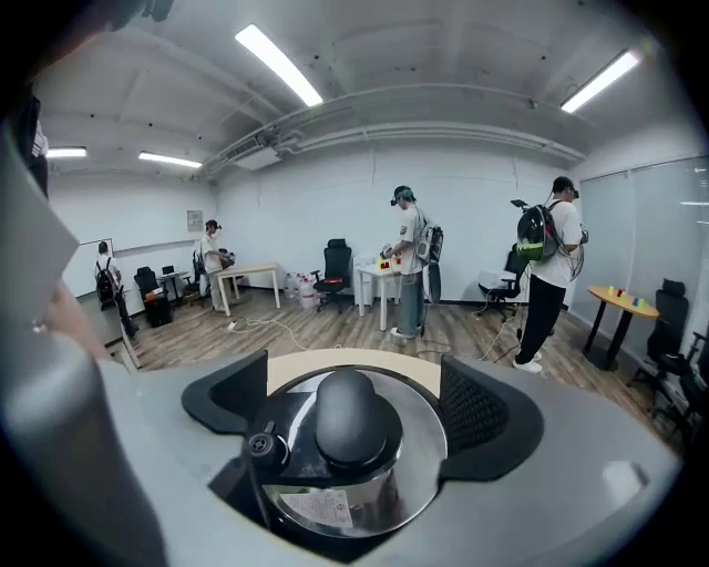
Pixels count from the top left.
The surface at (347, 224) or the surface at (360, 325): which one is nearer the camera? The surface at (360, 325).
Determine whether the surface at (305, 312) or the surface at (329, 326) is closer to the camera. The surface at (329, 326).
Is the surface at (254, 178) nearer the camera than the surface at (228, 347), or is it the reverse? The surface at (228, 347).
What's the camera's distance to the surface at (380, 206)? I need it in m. 2.70 m.
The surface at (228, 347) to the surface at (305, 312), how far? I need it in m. 1.29 m.
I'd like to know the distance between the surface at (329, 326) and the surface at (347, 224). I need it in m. 1.78 m.
